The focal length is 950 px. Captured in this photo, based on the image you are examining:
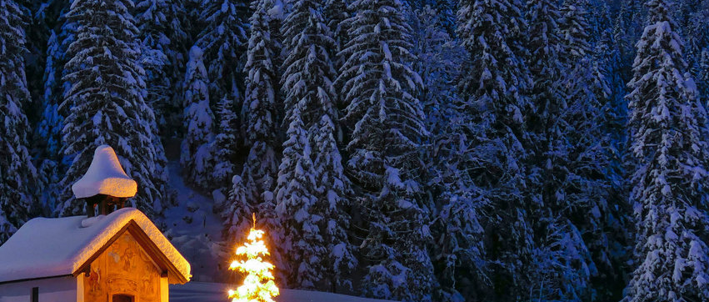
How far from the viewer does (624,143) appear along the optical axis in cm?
6022

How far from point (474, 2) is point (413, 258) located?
15.3m

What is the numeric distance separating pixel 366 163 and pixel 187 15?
23.1m

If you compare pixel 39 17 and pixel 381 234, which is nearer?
pixel 381 234

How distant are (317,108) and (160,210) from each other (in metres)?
9.83

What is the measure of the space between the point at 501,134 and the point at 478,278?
7.56 metres

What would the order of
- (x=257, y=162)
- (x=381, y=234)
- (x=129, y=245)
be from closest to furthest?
1. (x=129, y=245)
2. (x=381, y=234)
3. (x=257, y=162)

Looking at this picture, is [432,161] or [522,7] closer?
[432,161]

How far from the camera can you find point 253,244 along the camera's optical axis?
28.2 meters

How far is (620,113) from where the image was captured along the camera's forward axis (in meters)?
73.4

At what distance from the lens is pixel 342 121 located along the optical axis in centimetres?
4751

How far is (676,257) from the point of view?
41108 millimetres

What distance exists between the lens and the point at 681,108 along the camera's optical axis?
4299 cm

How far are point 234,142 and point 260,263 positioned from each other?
92.6 ft

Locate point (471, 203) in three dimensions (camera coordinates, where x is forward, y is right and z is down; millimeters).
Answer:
(44229, 5439, 2472)

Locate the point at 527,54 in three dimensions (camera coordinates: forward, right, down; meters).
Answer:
(52.60, 9.56, -5.31)

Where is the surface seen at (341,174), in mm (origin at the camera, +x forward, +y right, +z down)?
(44390, -629, 1117)

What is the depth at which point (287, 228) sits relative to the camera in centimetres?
4396

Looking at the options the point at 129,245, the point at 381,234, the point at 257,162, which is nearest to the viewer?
the point at 129,245

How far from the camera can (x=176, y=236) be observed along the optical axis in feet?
176

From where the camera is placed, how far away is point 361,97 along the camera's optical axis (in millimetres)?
44651

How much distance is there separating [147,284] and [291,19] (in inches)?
945

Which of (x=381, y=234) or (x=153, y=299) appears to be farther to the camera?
(x=381, y=234)
